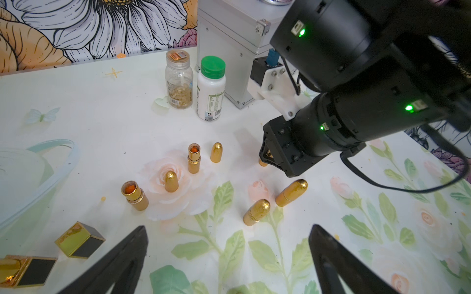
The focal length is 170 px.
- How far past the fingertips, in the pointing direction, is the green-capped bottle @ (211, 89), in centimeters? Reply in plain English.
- The fingertips would draw even with the green-capped bottle @ (211, 89) after a forward move of 22.6 cm.
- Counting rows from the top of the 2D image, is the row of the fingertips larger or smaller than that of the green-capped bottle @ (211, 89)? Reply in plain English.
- The row number is larger for the fingertips.
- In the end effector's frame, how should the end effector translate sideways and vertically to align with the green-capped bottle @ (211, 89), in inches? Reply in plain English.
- To center the green-capped bottle @ (211, 89) on the tool axis, the gripper moves 1.3 in left and 1.4 in up.
